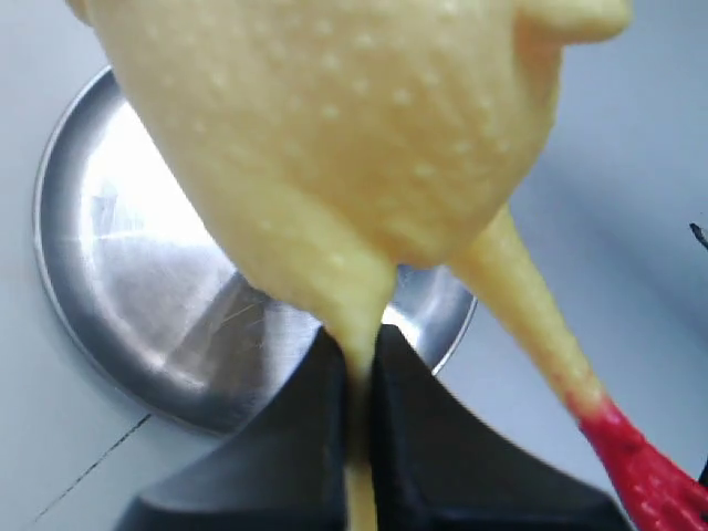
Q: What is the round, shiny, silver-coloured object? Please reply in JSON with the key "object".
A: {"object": "metal plate"}
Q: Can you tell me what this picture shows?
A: A yellow, bumpy rubbery toy with a red-tipped limb, looking like a rubber chicken, is held up close to the camera by dark gripper fingers above a shiny metal plate on a pale surface.
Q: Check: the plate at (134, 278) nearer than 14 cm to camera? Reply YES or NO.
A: NO
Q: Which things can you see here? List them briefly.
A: I can see a yellow rubbery toy with a red end, a round metal plate, dark gripper fingers, a pale surface and part of a small dark object at the right edge.
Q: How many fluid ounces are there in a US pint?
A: There are 16 US fluid ounces in a US pint.
